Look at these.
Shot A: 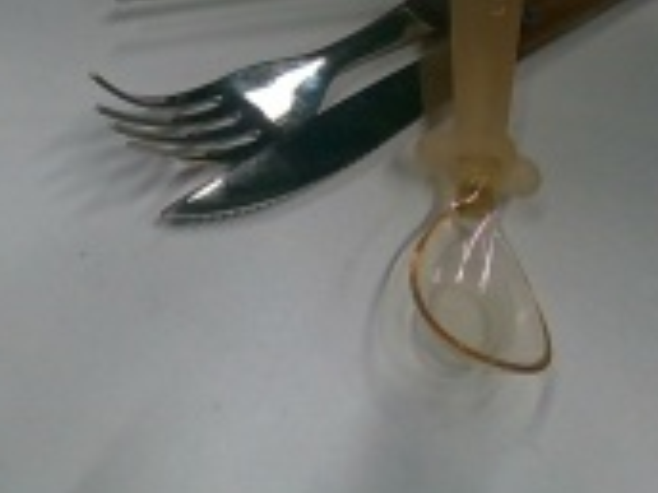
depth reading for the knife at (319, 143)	18.5 cm.
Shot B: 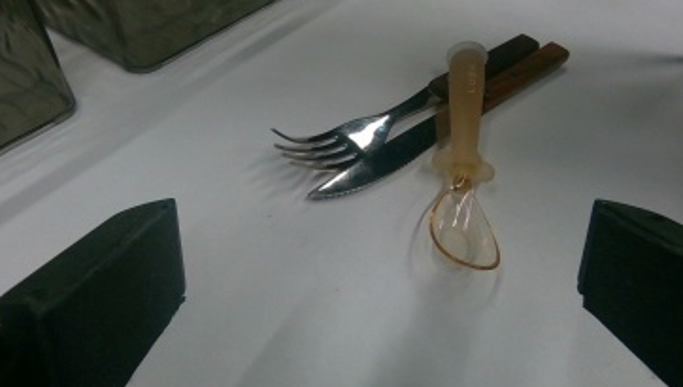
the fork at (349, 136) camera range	19.0 cm.
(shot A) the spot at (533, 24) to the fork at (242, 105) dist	8.6 cm.
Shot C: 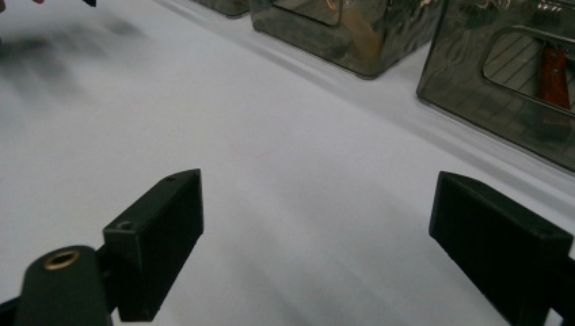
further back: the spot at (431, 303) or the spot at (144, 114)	The spot at (144, 114).
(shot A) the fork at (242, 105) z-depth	18.7 cm.
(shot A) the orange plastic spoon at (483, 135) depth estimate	18.1 cm.
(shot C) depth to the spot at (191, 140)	19.5 cm.
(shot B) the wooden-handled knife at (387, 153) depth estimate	18.6 cm.
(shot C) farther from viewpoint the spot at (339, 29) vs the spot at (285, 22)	The spot at (285, 22).
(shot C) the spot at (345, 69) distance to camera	23.9 cm.
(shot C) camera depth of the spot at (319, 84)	22.7 cm.
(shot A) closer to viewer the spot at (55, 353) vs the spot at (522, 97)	The spot at (55, 353).
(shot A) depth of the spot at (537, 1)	23.2 cm.
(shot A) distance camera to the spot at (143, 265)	15.8 cm.
